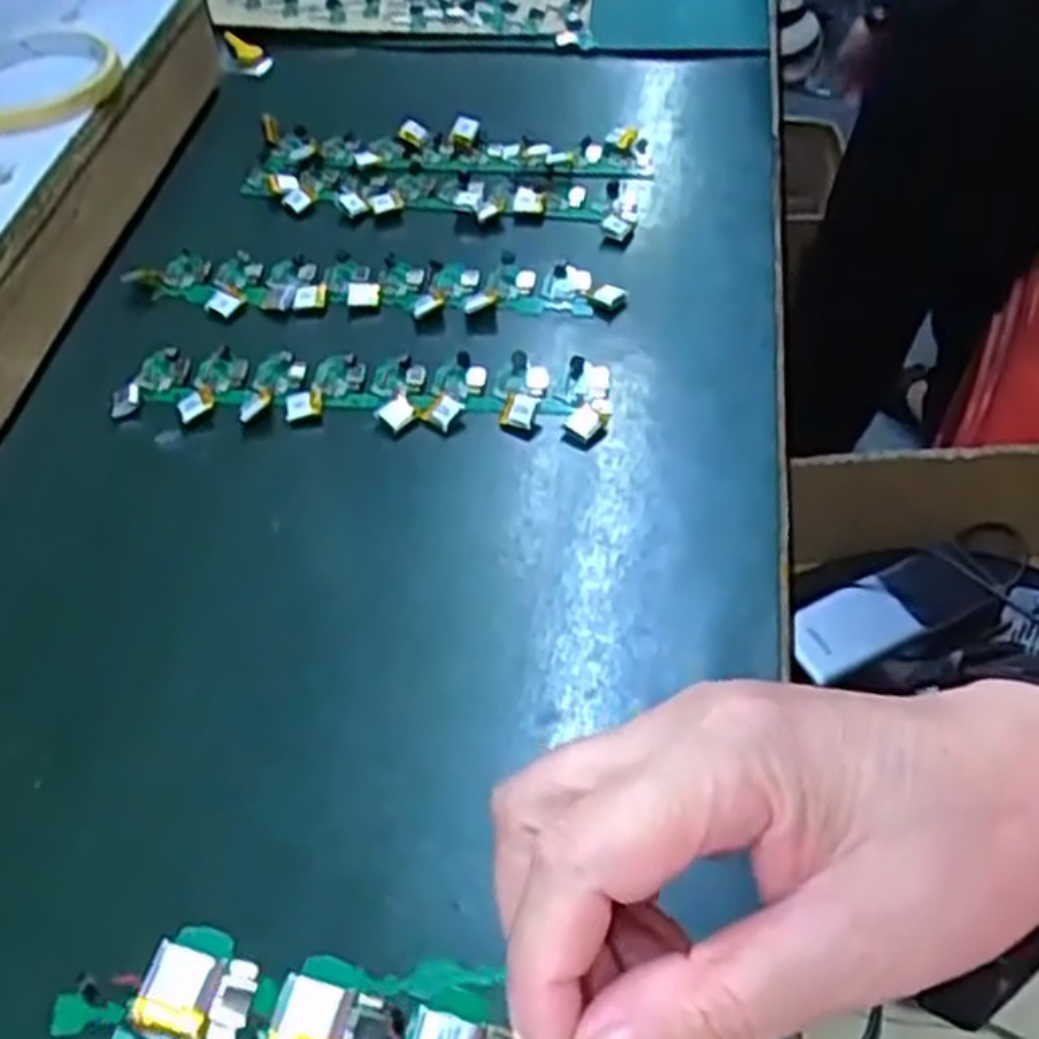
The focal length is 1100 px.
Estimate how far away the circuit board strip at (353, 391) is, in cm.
50.1
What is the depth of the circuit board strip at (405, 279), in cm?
55.0
